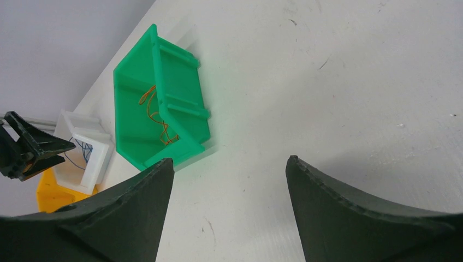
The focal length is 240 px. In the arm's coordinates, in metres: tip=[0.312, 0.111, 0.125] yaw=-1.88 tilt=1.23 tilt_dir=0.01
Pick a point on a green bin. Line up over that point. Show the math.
Green bin: pixel (180, 137)
Where the gripper would land: (308, 170)
Gap right in the picture ≈ -0.131 m
Gap up in the picture ≈ 0.043 m
Picture right, in the arm's axes = (cos(yaw), sin(yaw)) = (cos(-1.88), sin(-1.88)) = (-0.304, -0.953)
Picture up, in the arm's axes = (-sin(yaw), cos(yaw)) = (0.953, -0.304)
Move = gap right × picture right + gap up × picture up = -0.131 × (-0.304, -0.953) + 0.043 × (0.953, -0.304) = (0.081, 0.112) m
Target = tip + move = (0.312, 0.111) + (0.081, 0.112) = (0.393, 0.223) m
Length of the move = √(0.081² + 0.112²) = 0.138 m
Already lined up (within 0.02 m)? 0.138 ≥ 0.02, so no
